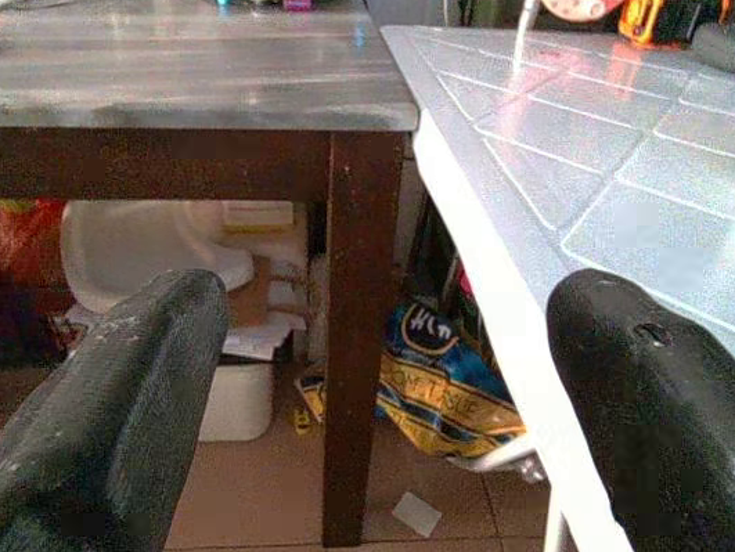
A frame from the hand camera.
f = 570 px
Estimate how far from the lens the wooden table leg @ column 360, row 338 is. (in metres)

About 0.603m from the camera.

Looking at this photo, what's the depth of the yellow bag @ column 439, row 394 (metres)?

Roughly 0.858m from the viewpoint.

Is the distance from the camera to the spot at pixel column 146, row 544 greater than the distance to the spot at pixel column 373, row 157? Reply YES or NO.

NO.

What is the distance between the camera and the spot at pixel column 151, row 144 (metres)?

Approximately 0.453m.

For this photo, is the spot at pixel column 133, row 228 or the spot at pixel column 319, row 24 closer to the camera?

The spot at pixel column 319, row 24 is closest.

